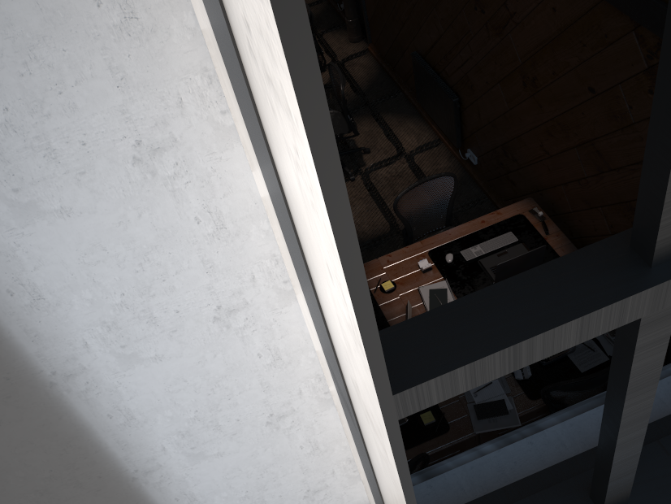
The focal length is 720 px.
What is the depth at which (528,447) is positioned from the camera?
1.91 m

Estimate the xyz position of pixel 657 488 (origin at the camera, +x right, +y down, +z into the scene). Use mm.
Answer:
(688, 504, 1541)

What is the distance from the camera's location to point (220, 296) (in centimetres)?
121

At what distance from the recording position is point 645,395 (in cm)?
120

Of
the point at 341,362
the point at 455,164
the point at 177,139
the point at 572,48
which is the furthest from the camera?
the point at 455,164

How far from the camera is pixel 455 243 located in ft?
18.8

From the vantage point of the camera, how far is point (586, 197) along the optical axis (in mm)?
5270

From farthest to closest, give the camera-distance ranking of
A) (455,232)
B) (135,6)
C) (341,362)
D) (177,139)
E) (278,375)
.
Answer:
1. (455,232)
2. (278,375)
3. (177,139)
4. (135,6)
5. (341,362)

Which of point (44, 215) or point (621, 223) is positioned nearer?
point (44, 215)

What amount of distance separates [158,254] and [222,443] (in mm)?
548

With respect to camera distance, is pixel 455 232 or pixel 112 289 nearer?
pixel 112 289

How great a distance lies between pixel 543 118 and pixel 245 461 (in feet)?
14.8

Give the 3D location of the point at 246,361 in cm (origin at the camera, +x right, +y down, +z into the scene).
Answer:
(-17, 20, 134)

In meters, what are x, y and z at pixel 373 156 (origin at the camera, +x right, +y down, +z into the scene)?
(0.41, -1.03, 7.85)

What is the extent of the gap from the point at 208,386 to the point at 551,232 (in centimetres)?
472

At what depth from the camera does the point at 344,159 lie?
790 centimetres

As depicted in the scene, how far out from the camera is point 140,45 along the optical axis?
883 mm

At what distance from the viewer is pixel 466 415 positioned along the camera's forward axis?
470cm

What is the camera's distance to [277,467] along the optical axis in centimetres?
161

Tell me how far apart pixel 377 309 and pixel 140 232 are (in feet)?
14.6

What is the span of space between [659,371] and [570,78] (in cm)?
407

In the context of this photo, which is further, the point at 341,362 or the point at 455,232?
the point at 455,232

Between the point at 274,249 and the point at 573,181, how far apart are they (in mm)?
4629
